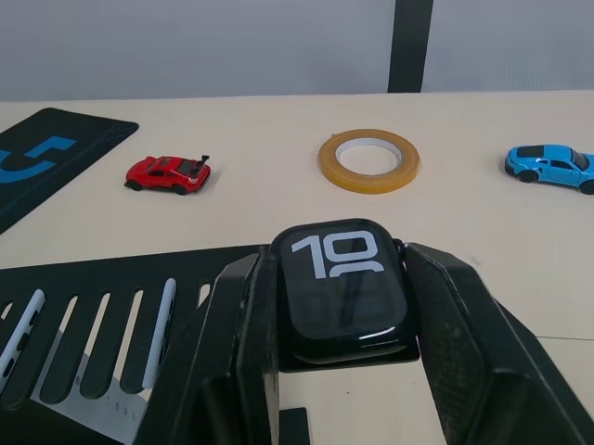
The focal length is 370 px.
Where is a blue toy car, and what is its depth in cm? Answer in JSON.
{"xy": [548, 167], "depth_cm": 37.7}
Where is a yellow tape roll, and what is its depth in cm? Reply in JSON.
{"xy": [369, 159], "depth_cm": 44.2}
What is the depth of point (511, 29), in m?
0.616
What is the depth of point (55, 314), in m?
0.114
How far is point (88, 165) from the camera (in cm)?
48.6
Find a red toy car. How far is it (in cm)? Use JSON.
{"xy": [167, 173], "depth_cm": 41.8}
